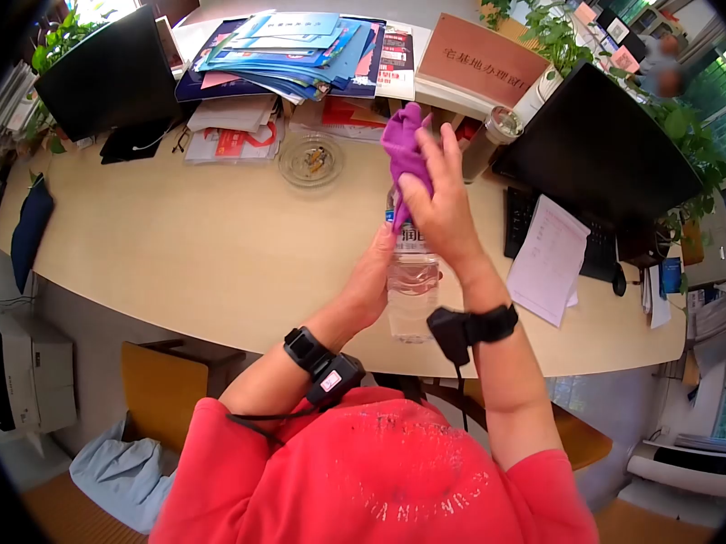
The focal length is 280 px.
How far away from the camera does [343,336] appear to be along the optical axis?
30.5 cm

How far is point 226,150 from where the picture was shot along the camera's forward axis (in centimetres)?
52.1

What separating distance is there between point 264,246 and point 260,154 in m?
0.207

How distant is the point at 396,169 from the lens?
0.922ft

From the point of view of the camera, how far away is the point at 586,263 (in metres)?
0.550

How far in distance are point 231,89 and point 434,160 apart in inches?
16.37

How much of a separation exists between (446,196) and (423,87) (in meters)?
0.308

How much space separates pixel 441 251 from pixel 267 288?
35.9 cm

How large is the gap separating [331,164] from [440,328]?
40.6 centimetres

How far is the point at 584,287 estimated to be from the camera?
0.553 m

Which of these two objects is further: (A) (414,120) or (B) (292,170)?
(B) (292,170)

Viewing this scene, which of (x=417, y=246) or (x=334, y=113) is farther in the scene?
(x=334, y=113)

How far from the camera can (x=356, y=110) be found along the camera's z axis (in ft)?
1.866

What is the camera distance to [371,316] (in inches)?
12.38

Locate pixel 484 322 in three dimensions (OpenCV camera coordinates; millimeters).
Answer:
(126, 52, 267)

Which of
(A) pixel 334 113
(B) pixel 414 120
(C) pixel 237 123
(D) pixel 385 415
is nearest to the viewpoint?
(D) pixel 385 415

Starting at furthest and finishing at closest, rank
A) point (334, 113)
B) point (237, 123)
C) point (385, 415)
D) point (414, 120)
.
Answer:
point (334, 113)
point (237, 123)
point (414, 120)
point (385, 415)

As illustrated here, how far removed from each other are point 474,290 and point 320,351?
0.174 metres

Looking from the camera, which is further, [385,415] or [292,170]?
[292,170]

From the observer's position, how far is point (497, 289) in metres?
0.261

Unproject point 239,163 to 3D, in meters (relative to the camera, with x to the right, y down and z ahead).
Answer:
(-0.262, -0.227, 0.516)

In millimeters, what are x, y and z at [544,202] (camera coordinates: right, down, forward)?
(415, -161, 531)

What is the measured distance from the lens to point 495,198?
0.585 metres
